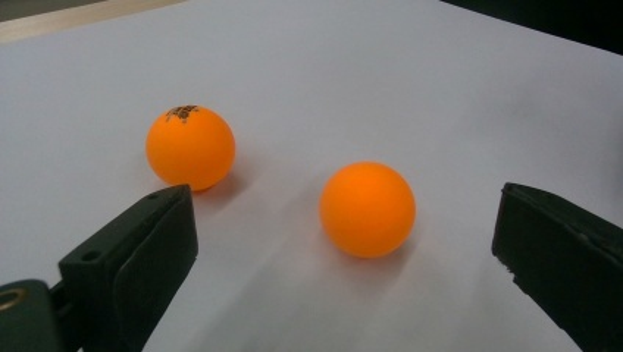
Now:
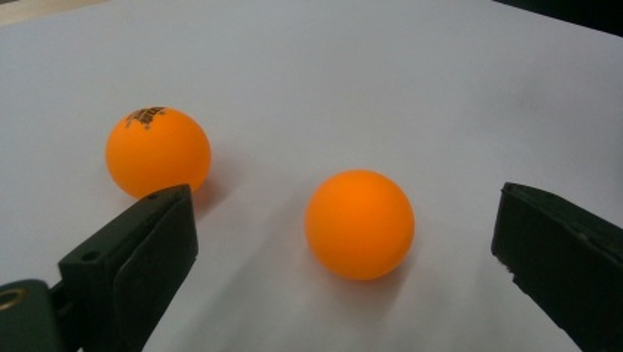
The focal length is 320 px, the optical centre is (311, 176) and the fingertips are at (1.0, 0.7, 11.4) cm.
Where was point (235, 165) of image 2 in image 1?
[257, 157]
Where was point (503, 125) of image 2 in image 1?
[500, 130]
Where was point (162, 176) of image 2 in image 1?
[192, 167]
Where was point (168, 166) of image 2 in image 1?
[200, 156]
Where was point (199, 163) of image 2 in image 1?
[224, 156]
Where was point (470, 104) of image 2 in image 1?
[470, 111]
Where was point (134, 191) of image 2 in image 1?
[169, 179]
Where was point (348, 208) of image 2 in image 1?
[358, 194]
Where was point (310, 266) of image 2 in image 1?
[322, 249]
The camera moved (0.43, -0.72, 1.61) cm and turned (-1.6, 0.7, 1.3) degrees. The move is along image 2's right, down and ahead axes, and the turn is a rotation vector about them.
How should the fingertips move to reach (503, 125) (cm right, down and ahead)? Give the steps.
Match in image 1: (500, 130)
Lens distortion: small
With the camera's turn undone = (500, 130) rotated by (1.6, -0.7, -1.3) degrees = (494, 117)
Shift in x = 494 - 503 = -9 px, too small to triangulate
Estimated depth: about 19.8 cm
Right of the camera = (x - centre x) * depth / focal length = (503 - 311) * 19.8 / 320 = 11.9 cm
Down from the camera = (y - centre y) * depth / focal length = (125 - 176) * 19.8 / 320 = -3.2 cm
Offset = (right, down, depth) - fingertips = (11.9, -3.2, 19.8) - (1.0, 0.7, 11.4) = (10.9, -3.9, 8.4) cm
Is that point where the fingertips would close? no
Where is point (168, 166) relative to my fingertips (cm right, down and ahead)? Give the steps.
Match in image 1: (200, 156)
Lens distortion: small
With the camera's turn undone = (200, 156) rotated by (1.6, -0.7, -1.3) degrees = (195, 149)
Shift in x = 195 - 168 = 27 px
Pixels from centre = 195 - 311 = -116 px
Depth = (focal length * move right - pixels from centre * move ahead) / shift = (320 * 0.43 - (-116) * 1.61) / 27 = (137.6 - (-186.76)) / 27 = 324.36 / 27 = 12.0 cm
Right of the camera = (x - centre x) * depth / focal length = (168 - 311) * 12.0 / 320 = -5.4 cm
Down from the camera = (y - centre y) * depth / focal length = (166 - 176) * 12.0 / 320 = -0.4 cm
Offset = (right, down, depth) - fingertips = (-5.4, -0.4, 12.0) - (1.0, 0.7, 11.4) = (-6.4, -1.1, 0.6) cm
Is that point where the fingertips would close? no
